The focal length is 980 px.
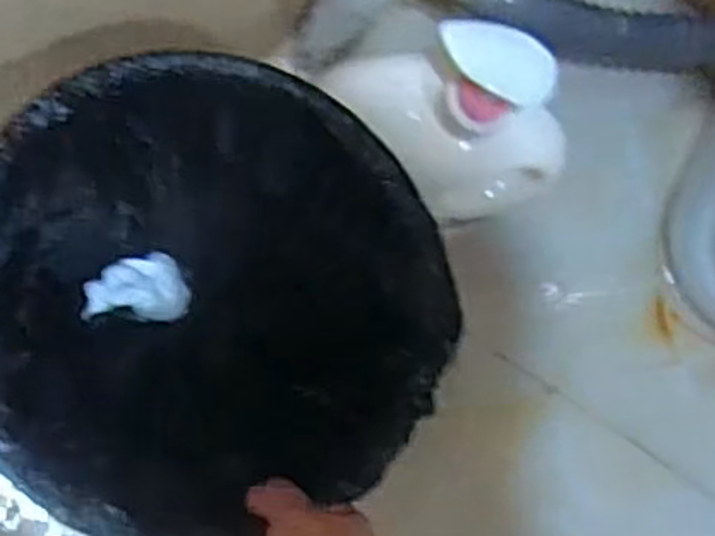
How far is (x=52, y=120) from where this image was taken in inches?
18.39

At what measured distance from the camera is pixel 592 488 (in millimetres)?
783

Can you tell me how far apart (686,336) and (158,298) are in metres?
0.413

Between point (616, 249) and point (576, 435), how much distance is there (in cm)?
14.7

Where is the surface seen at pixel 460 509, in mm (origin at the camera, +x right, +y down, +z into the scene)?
(76, 190, 776)

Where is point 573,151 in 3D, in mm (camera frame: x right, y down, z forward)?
(156, -86, 775)

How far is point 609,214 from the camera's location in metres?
0.789

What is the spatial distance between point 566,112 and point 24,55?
41.0cm

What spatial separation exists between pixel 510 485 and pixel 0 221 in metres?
0.458

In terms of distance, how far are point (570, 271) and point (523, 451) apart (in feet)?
0.468

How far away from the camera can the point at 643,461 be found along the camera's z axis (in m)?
0.800

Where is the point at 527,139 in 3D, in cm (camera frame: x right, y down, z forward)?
(8.8, -6.9, 55.7)

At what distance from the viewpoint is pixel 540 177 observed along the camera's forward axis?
22.44 inches

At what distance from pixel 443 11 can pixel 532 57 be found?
0.239m

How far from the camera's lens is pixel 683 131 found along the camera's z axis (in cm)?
79.5

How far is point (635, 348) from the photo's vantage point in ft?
2.642

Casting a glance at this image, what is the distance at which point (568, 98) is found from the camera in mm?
759

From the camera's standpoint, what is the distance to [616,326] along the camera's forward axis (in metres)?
0.801
